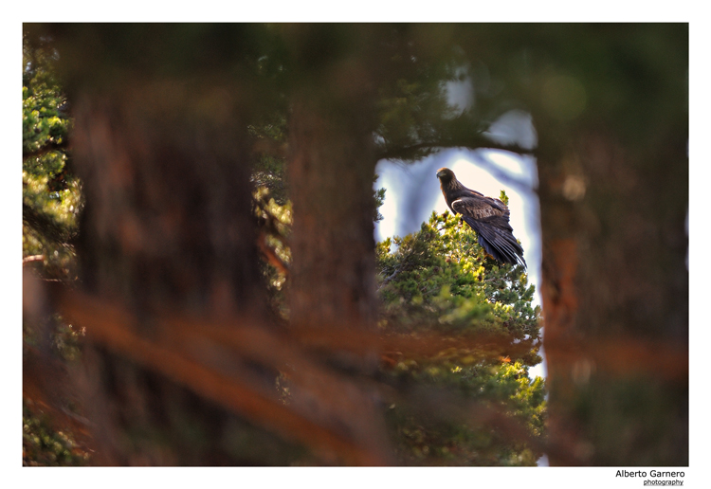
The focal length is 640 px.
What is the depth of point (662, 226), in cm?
226.2
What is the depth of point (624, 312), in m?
2.37
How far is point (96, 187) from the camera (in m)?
1.96
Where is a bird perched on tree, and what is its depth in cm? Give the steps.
Pixel: (483, 218)
Endpoints: (439, 169), (525, 265)
Span in the image = sqrt((525 - 439)^2 + (265 - 169)^2) = 129 px
Real span ≈ 79.8 cm
Distance = focal length * real span / span in the image = 640 * 79.8 / 129 = 395.9 cm
